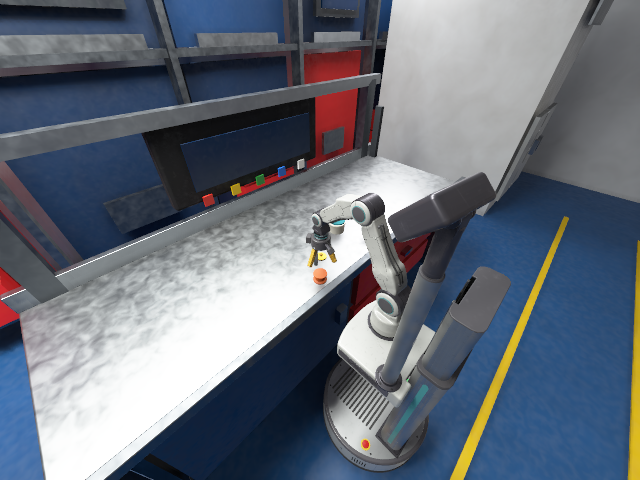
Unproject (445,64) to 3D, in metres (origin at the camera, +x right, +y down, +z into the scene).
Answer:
(1.360, -1.901, 2.795)

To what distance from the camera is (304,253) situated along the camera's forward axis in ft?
4.672

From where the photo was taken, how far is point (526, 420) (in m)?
1.559

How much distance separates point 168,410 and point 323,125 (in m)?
3.216

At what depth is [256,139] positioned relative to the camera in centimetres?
153.0

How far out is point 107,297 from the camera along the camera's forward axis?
118.6 cm

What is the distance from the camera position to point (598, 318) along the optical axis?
211.0 centimetres

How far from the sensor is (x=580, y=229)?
3042 millimetres

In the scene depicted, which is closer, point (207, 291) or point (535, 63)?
point (207, 291)

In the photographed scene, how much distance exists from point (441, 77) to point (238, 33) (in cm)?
217.0

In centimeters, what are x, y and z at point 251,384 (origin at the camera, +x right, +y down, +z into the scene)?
(-30.5, 64.4, 114.9)

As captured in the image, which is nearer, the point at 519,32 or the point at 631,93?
the point at 519,32

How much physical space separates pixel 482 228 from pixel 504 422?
2.099 meters

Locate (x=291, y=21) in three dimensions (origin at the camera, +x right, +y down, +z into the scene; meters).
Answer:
(-0.261, -2.003, 2.364)

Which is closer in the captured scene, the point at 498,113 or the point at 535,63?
the point at 535,63

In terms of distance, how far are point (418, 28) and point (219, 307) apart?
345.3cm

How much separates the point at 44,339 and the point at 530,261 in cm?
361.0

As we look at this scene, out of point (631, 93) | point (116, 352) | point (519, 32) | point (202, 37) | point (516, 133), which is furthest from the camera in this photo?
point (631, 93)

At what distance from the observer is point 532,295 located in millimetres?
2268

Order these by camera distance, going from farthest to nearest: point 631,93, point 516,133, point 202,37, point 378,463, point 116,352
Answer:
1. point 631,93
2. point 516,133
3. point 202,37
4. point 378,463
5. point 116,352

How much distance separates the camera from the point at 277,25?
2.322 meters

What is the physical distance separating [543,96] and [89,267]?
374.6 centimetres

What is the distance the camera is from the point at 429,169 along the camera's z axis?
3.448m
